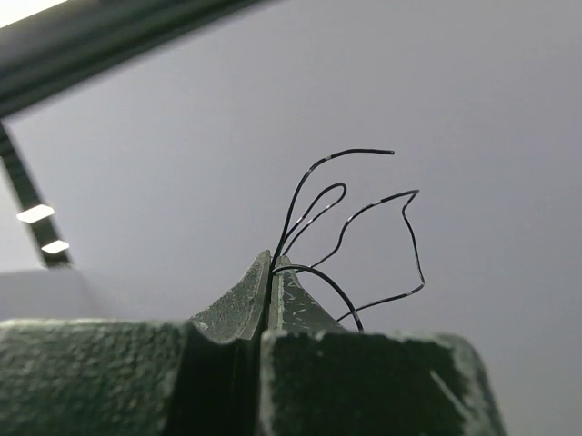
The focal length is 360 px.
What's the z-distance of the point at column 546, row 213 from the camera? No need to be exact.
70 centimetres
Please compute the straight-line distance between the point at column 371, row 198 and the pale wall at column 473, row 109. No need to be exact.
28 centimetres
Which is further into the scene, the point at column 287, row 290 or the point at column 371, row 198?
The point at column 371, row 198
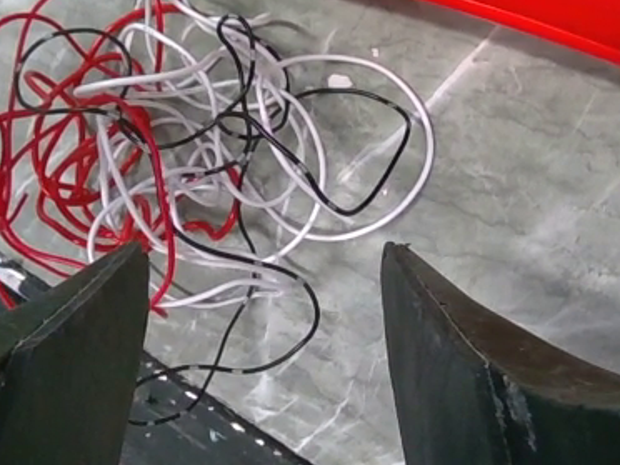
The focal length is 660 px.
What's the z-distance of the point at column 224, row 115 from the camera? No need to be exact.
22 centimetres
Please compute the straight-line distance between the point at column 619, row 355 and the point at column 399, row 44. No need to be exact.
11 centimetres
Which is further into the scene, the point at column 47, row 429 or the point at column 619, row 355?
The point at column 619, row 355
